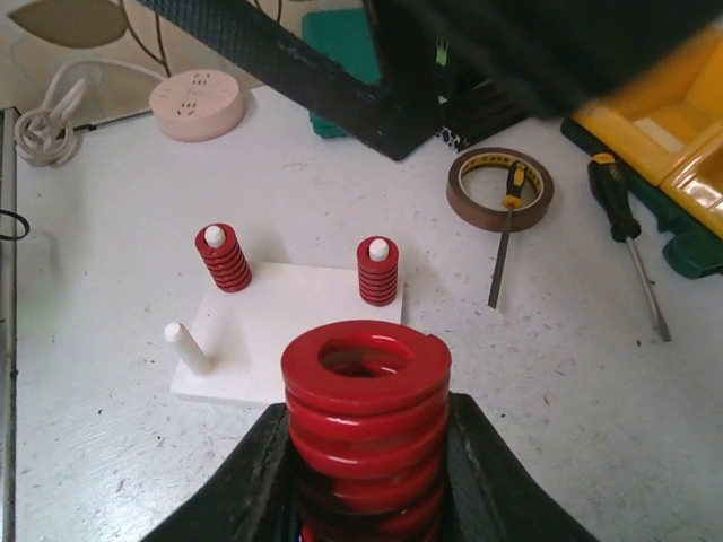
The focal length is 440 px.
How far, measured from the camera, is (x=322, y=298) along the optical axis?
353 millimetres

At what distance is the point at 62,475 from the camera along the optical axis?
0.927ft

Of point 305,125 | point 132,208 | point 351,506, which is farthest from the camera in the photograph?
point 305,125

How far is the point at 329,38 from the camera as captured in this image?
20.31 inches

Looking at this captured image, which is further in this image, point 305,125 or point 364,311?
point 305,125

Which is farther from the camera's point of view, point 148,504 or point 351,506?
point 148,504

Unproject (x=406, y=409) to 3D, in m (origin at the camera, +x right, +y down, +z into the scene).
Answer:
(0.008, 0.024, 0.074)

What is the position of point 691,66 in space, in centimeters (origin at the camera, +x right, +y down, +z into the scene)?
(35.9, -21.8, 46.7)

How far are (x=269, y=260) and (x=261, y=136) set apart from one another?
174 millimetres

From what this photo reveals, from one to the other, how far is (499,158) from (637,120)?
7.32 inches

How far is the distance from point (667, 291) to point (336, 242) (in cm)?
28.3

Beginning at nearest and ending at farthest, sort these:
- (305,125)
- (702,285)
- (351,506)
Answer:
(351,506) → (702,285) → (305,125)

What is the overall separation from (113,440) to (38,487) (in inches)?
1.91

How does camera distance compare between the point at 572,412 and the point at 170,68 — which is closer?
the point at 572,412

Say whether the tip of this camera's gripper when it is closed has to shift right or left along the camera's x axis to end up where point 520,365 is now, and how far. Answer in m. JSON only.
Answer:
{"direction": "right", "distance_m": 0.120}

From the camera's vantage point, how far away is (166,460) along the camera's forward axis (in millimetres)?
286

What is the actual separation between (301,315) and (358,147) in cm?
21.6

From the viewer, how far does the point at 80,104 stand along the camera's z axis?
501 mm

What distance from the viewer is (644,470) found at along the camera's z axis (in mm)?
284

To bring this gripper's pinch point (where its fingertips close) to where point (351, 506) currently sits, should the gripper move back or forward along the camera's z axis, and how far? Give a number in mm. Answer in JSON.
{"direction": "back", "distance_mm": 18}

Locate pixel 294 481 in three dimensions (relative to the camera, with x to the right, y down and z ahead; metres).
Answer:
(-0.013, 0.042, 0.085)

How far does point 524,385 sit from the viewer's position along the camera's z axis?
0.319m

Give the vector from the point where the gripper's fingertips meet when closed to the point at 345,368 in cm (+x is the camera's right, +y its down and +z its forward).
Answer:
(-0.4, -1.1, 0.1)

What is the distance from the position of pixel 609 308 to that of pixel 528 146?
20.2cm

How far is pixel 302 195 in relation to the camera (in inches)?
16.92

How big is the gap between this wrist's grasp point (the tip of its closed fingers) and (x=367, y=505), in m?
0.021

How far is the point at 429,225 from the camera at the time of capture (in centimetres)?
40.8
